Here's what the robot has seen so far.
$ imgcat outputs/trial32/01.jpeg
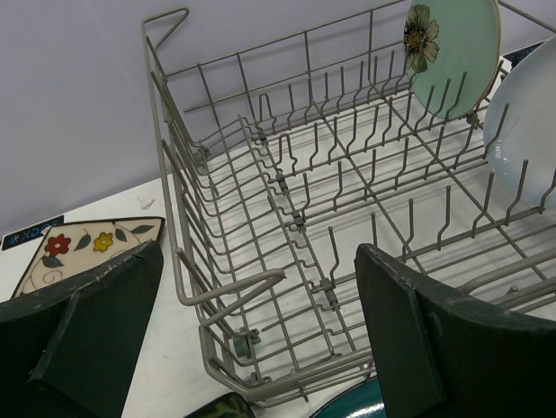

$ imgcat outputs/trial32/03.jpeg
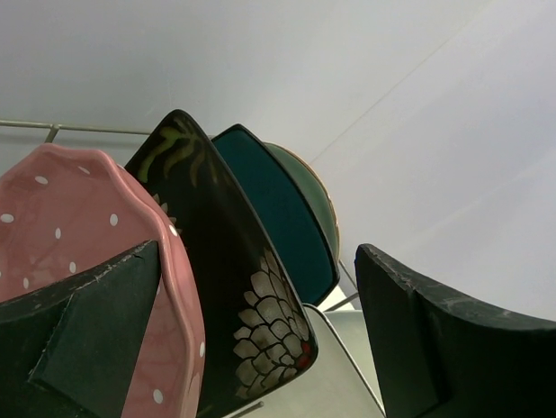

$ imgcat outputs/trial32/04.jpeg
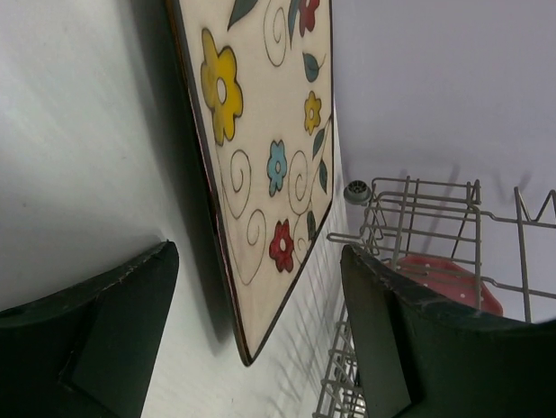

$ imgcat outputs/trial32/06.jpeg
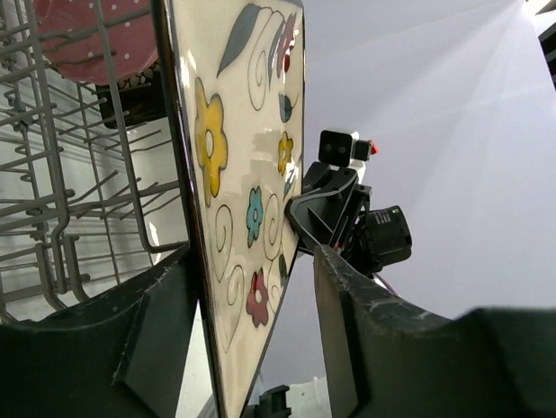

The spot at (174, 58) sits 9.9 cm from the camera.
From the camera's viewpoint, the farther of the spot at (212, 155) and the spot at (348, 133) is the spot at (348, 133).
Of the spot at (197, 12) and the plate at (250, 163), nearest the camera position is the spot at (197, 12).
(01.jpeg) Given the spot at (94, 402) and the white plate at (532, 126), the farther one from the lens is the white plate at (532, 126).
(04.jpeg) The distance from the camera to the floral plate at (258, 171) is 20.8 cm.
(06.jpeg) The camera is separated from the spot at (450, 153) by 93.9 cm.
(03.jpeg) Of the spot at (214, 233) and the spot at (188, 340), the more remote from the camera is the spot at (214, 233).
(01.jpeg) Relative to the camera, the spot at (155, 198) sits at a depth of 60.0 cm.
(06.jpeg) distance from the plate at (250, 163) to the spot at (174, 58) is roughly 8.8 cm
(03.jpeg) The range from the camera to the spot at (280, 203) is 30.2 cm.
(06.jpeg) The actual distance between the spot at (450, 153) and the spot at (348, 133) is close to 64.7 cm.
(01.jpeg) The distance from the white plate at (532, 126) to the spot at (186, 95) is 47.8 cm.
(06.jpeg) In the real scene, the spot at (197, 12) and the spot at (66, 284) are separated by 18.3 cm, point to point.
